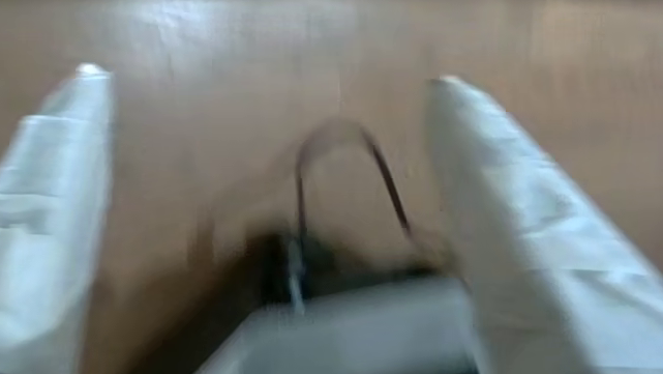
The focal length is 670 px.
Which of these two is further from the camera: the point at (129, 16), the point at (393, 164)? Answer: The point at (393, 164).
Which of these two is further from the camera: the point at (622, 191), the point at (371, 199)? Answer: The point at (622, 191).
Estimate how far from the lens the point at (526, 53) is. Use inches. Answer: 40.2 inches.
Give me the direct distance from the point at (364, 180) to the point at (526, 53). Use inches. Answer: 12.0 inches.
